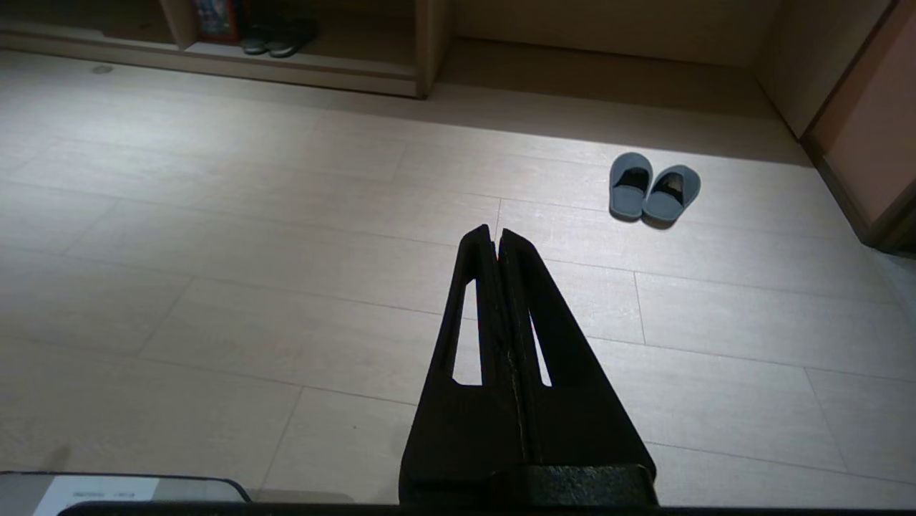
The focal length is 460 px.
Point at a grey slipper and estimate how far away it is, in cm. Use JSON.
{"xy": [631, 169], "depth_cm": 118.0}
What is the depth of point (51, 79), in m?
1.451
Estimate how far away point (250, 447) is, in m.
0.709
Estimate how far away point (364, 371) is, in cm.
81.2
